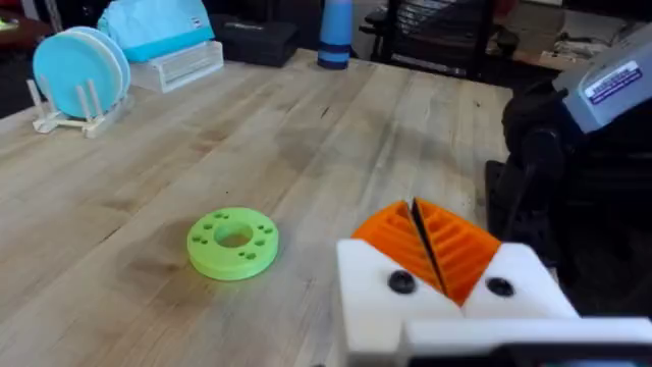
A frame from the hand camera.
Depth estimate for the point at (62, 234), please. About 0.374 m
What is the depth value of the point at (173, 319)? About 0.308 m
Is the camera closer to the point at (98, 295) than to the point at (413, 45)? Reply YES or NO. YES
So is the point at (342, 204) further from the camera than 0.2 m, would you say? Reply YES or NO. YES
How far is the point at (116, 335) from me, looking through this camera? About 0.292 m
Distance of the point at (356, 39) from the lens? About 2.030 m
